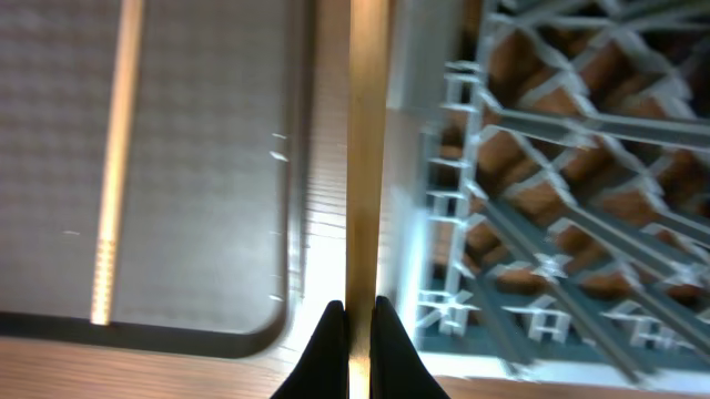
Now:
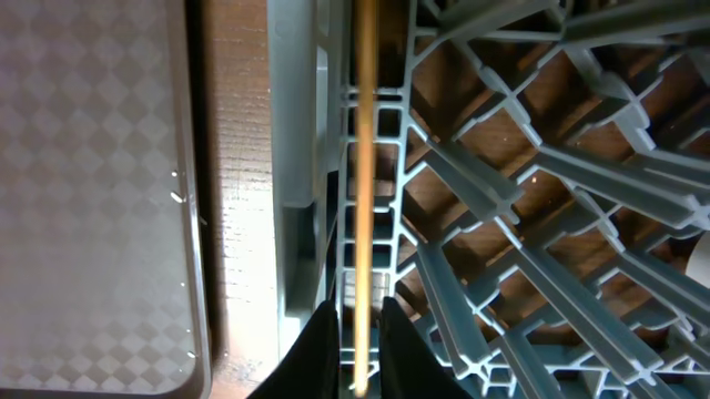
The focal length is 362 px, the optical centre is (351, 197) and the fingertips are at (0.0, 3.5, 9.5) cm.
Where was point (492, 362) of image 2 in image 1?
[546, 309]
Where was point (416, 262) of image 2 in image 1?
[482, 211]
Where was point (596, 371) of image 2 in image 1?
[635, 319]
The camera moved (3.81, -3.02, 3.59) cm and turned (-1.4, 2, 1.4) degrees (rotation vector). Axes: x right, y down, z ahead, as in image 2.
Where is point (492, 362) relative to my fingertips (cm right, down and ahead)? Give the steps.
Same point in image 1: (546, 309)
Lens distortion: small
Corrected for the turn = (546, 309) rotated by (1.4, -2, -1.4) degrees = (531, 293)
Shift in y = 293 - 362 = -69 px
Pixels from centre = 293 - 197 = 96 px
Depth = (focal length * move down - pixels from centre * move ahead) / shift = (362 * (-3.02) - 96 * 3.59) / (-69) = (-1093.24 - 344.64) / (-69) = -1437.88 / (-69) = 20.8 cm
Right of the camera = (x - centre x) * depth / focal length = (492 - 351) * 20.8 / 362 = 8.1 cm
Down from the camera = (y - centre y) * depth / focal length = (362 - 197) * 20.8 / 362 = 9.5 cm
Offset = (right, down, depth) - fingertips = (8.1, 9.5, 20.8) - (0.0, 3.5, 9.5) = (8.1, 6.0, 11.3) cm
Between the fingers? no
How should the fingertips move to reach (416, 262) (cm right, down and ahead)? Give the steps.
Same point in image 1: (482, 211)
Lens distortion: small
Corrected for the turn = (482, 211) rotated by (1.4, -2, -1.4) degrees = (468, 199)
Shift in y = 199 - 262 = -63 px
Pixels from centre = 199 - 197 = 2 px
Depth = (focal length * move down - pixels from centre * move ahead) / shift = (362 * (-3.02) - 2 * 3.59) / (-63) = (-1093.24 - 7.18) / (-63) = -1100.42 / (-63) = 17.5 cm
Right of the camera = (x - centre x) * depth / focal length = (416 - 351) * 17.5 / 362 = 3.1 cm
Down from the camera = (y - centre y) * depth / focal length = (262 - 197) * 17.5 / 362 = 3.1 cm
Offset = (right, down, depth) - fingertips = (3.1, 3.1, 17.5) - (0.0, 3.5, 9.5) = (3.1, -0.4, 8.0) cm
Between the fingers? no
